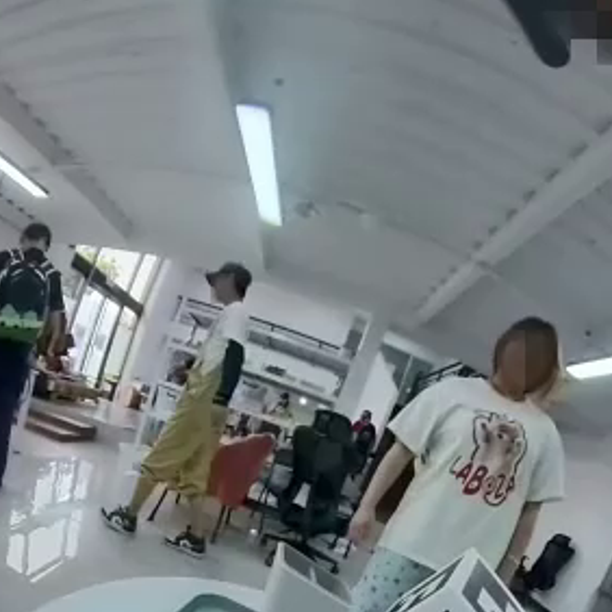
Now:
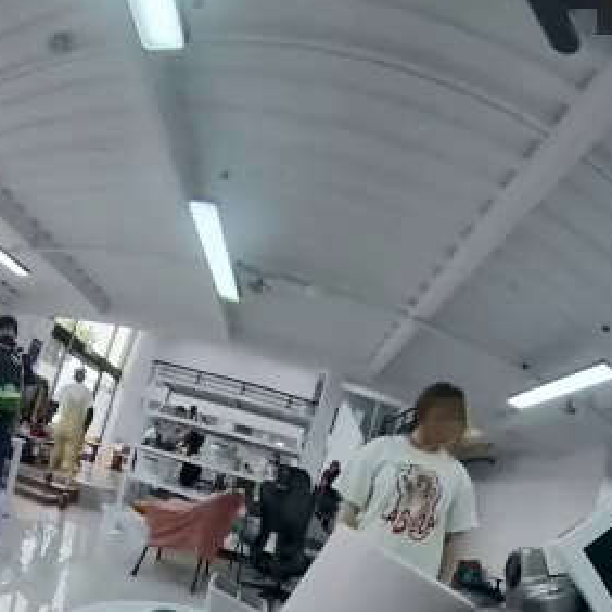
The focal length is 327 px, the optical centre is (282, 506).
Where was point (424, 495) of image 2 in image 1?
[505, 450]
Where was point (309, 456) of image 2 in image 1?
[344, 404]
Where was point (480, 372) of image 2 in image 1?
hidden
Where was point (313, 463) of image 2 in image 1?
[349, 411]
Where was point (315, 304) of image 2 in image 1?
[366, 238]
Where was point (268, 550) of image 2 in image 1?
[298, 502]
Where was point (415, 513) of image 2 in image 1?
[493, 471]
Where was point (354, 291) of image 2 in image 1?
[413, 227]
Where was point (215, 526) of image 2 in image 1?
[242, 472]
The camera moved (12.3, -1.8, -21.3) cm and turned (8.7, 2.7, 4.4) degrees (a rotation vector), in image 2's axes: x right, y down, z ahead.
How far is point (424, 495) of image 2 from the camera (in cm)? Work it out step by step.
In image 1: (505, 450)
Lens distortion: too large to triangulate
Depth by eye: about 110.1 cm
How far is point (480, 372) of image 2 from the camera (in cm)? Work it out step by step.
In image 1: hidden, so can't triangulate
Depth by eye: about 308.5 cm
